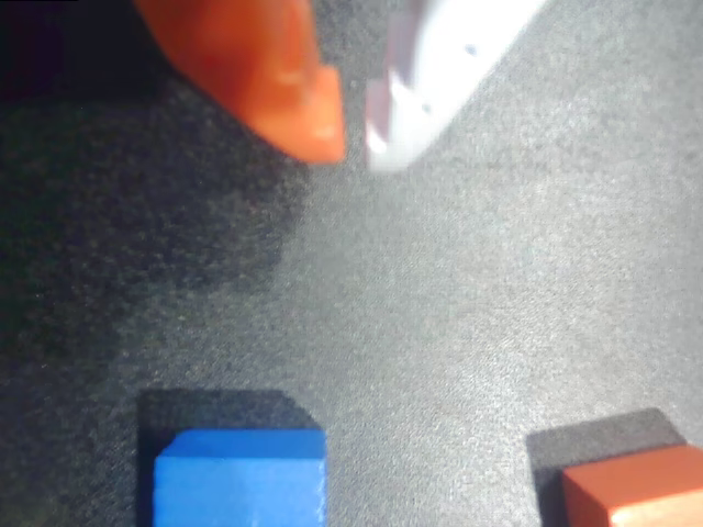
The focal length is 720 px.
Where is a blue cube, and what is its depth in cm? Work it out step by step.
Position in the image: (223, 478)
Edge pixels: (154, 478), (325, 478)
Span in the image = 325 - 154 = 171 px
Physical span ~ 3.5 cm
Distance from the camera = focal length * physical span / span in the image = 720 * 3.5 / 171 = 14.7 cm
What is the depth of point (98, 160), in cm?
16.9
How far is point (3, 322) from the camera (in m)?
0.164
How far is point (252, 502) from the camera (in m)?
0.146
